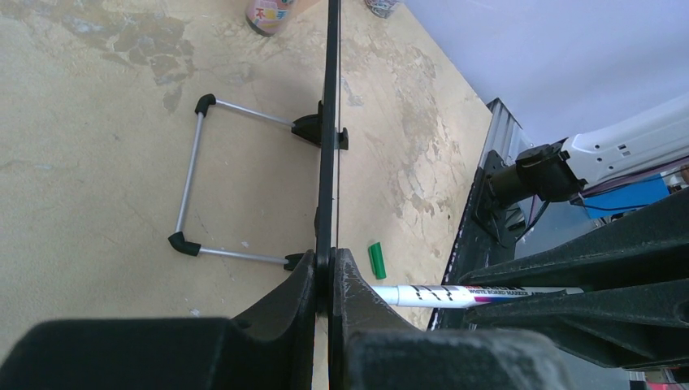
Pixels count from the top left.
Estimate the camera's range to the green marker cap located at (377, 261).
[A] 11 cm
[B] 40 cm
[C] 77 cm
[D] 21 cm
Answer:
B
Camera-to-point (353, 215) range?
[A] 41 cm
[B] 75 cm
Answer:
A
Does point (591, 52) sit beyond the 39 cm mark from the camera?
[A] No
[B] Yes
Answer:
B
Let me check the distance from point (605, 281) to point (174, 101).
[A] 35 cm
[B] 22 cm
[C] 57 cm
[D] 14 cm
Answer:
A
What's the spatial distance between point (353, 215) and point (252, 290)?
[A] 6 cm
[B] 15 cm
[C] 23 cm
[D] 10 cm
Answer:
B
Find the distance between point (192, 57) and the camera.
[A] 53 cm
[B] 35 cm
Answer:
B
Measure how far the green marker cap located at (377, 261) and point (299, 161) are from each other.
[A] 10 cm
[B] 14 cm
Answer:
B
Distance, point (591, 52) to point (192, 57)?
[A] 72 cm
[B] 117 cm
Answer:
A
